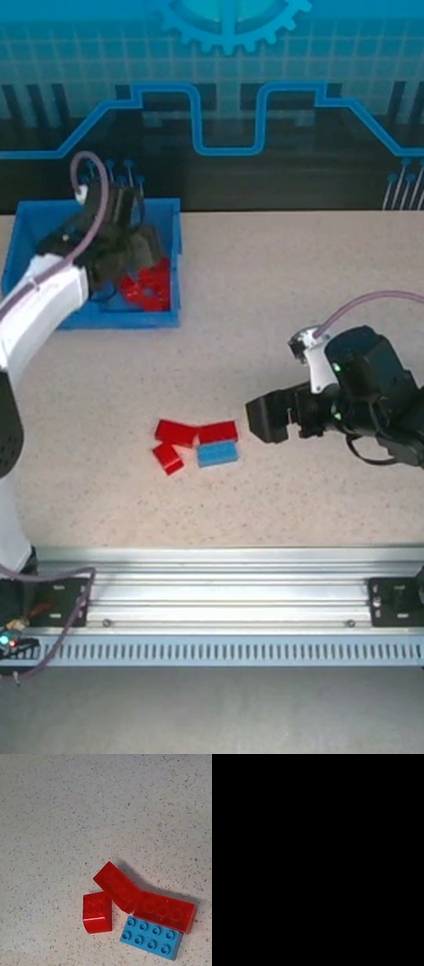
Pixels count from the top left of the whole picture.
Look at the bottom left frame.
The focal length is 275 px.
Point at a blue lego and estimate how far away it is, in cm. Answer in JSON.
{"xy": [151, 937], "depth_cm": 30.0}
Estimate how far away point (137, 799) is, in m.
0.391
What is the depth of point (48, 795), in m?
0.467
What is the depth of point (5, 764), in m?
0.547
